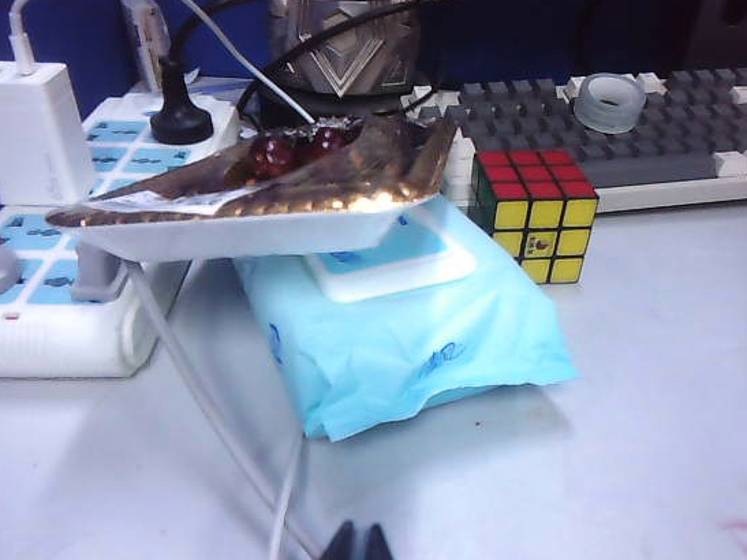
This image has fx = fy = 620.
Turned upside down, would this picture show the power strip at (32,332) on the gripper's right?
yes
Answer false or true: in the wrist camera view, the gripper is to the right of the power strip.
true
